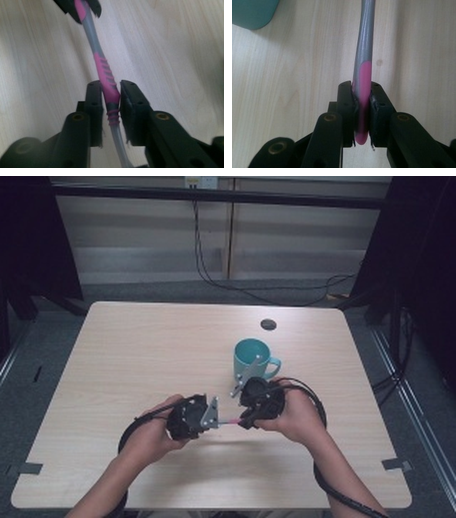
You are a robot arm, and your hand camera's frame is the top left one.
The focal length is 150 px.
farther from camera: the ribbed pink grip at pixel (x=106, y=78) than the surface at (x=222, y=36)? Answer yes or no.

No.

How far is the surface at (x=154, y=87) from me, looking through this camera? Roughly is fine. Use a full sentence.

Measured from the camera, the surface at (x=154, y=87) is 19 centimeters away.

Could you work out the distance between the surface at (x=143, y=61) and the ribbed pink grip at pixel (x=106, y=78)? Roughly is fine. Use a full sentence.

The actual distance between the surface at (x=143, y=61) and the ribbed pink grip at pixel (x=106, y=78) is close to 10 centimeters.

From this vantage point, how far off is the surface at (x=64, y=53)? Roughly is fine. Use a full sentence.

Measured from the camera, the surface at (x=64, y=53) is 18 centimeters away.

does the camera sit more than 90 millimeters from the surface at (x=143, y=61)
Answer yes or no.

Yes.

